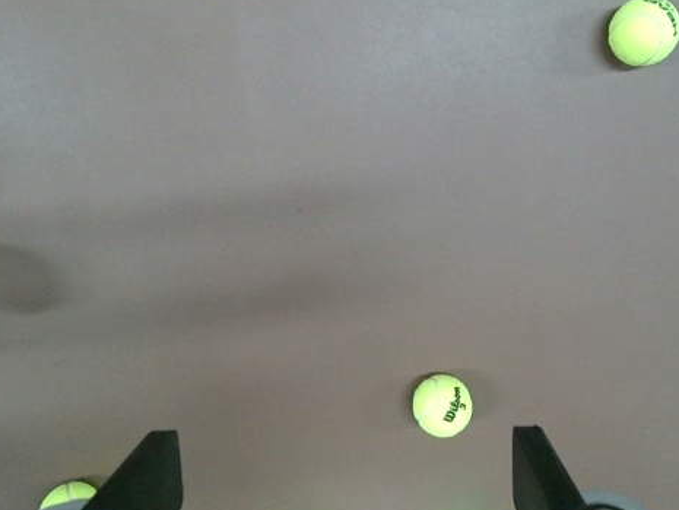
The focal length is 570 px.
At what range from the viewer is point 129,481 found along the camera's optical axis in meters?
0.13

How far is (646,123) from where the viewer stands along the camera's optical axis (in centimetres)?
58.4

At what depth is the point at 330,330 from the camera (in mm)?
671

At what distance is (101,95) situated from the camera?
610 millimetres

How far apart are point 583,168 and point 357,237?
263 mm

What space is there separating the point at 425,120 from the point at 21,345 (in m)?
0.54

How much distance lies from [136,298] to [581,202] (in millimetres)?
519

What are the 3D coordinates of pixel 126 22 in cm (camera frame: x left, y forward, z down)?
(21.9, 58.8, -24.0)

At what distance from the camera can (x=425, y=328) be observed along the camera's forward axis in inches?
26.12

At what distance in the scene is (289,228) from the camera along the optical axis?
0.64 metres

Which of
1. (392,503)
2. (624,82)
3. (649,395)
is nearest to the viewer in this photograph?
(624,82)

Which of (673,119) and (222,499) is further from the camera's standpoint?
(222,499)

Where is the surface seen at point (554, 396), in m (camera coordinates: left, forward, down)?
(-0.263, 0.679, 0.174)

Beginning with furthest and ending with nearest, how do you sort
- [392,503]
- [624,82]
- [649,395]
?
1. [392,503]
2. [649,395]
3. [624,82]

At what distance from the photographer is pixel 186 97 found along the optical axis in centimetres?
60.5

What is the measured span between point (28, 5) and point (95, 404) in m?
0.45

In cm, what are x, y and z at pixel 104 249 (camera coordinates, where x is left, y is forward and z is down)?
(26.4, 65.8, -0.7)

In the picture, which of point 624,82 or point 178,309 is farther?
point 178,309

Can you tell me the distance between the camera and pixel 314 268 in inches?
25.61

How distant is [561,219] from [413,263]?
0.17 meters

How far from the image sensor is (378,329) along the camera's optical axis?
0.67 metres

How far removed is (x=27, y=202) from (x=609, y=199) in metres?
0.65

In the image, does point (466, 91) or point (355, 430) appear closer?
point (466, 91)
